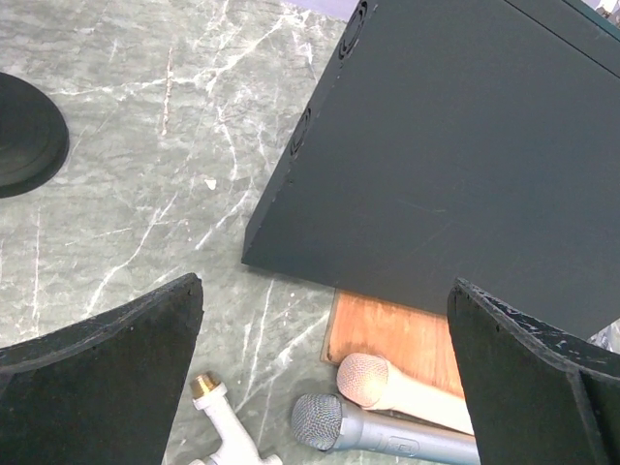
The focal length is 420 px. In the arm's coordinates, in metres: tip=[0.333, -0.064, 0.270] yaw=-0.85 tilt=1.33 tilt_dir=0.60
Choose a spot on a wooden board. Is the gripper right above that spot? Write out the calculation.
Wooden board: pixel (381, 328)
Going straight down, the gripper lands at: (196, 361)
Offset right in the image ≈ 0.179 m
Offset up in the image ≈ 0.044 m
Image right, in the arm's axes = (cos(yaw), sin(yaw)) = (cos(-0.85), sin(-0.85)) = (0.660, -0.751)
Image up, in the arm's axes = (-sin(yaw), cos(yaw)) = (0.751, 0.660)
Move = offset right × image right + offset up × image up = 0.179 × (0.660, -0.751) + 0.044 × (0.751, 0.660) = (0.151, -0.105) m
New position = tip + move = (0.333, -0.064) + (0.151, -0.105) = (0.484, -0.169) m
Length of the move = √(0.151² + (-0.105)²) = 0.184 m
Lined up (within 0.02 m)? 0.184 ≥ 0.02, so no
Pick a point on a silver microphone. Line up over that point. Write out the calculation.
Silver microphone: pixel (332, 425)
Going straight down, the gripper lands at: (196, 361)
Offset right in the image ≈ 0.111 m
Offset up in the image ≈ -0.048 m
Image right, in the arm's axes = (cos(yaw), sin(yaw)) = (cos(-0.85), sin(-0.85)) = (0.660, -0.751)
Image up, in the arm's axes = (-sin(yaw), cos(yaw)) = (0.751, 0.660)
Move = offset right × image right + offset up × image up = 0.111 × (0.660, -0.751) + (-0.048) × (0.751, 0.660) = (0.037, -0.115) m
New position = tip + move = (0.333, -0.064) + (0.037, -0.115) = (0.370, -0.179) m
Length of the move = √(0.037² + (-0.115)²) = 0.121 m
Lined up before moving (within 0.02 m)? 0.121 ≥ 0.02, so no
